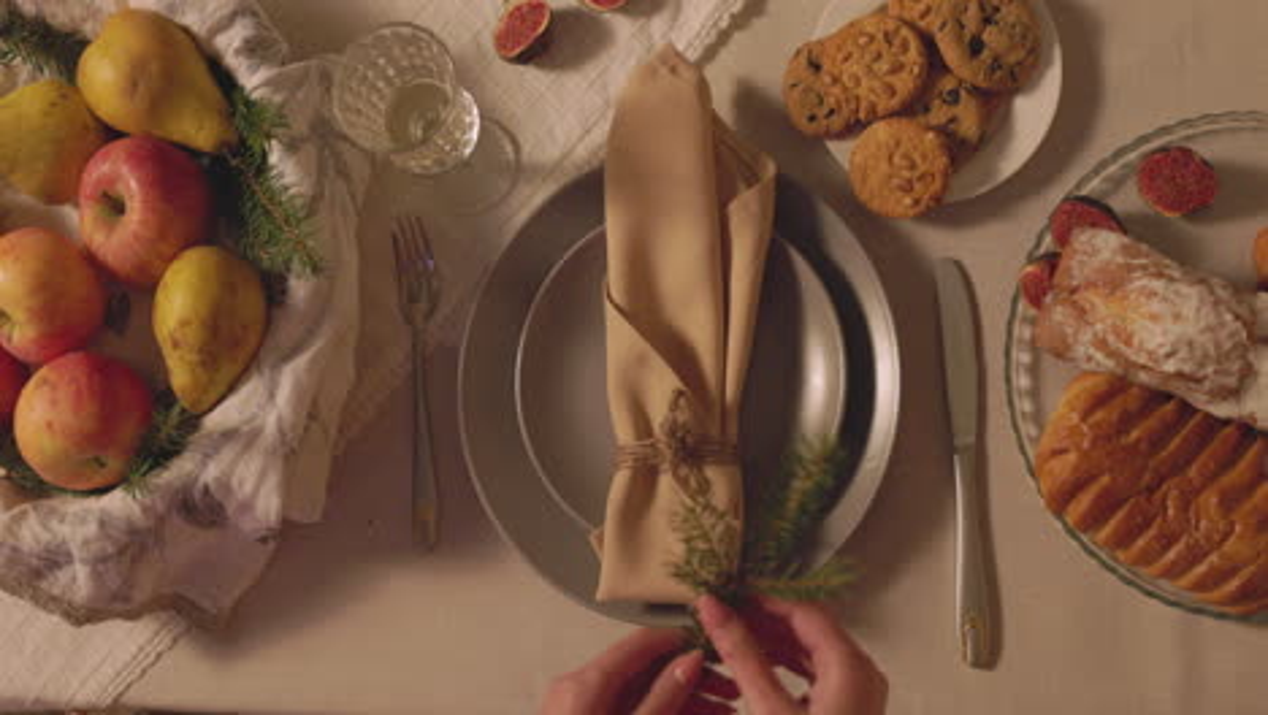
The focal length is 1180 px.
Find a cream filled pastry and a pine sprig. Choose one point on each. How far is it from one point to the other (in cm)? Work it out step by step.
Cream filled pastry: pixel (1155, 323), depth ≈ 62.7 cm
Pine sprig: pixel (266, 196), depth ≈ 67.4 cm
Offset across the image ≈ 49.1 cm
Depth offset = 67.4 - 62.7 = 4.7 cm
Total distance = √(offset across the image² + depth offset²) = √(49.1² + 4.7²) = 49.3 cm
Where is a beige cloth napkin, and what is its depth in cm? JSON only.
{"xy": [678, 318], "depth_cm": 67.4}
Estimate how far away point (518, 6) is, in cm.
74.7
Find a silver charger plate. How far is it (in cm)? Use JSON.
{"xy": [567, 383], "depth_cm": 71.2}
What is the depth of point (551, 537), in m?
0.69
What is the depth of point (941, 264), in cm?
69.9
